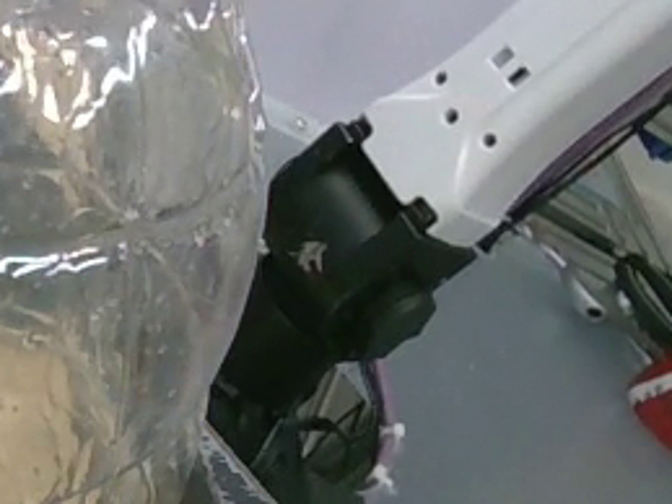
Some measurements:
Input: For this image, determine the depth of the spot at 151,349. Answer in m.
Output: 0.090 meters
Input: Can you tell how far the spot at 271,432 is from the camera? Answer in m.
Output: 0.551 meters
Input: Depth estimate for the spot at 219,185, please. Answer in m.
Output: 0.092 meters
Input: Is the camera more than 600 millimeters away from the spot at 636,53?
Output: no
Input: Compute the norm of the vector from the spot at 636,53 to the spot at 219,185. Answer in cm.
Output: 38.8 centimeters
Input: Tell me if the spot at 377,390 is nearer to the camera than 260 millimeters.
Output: no
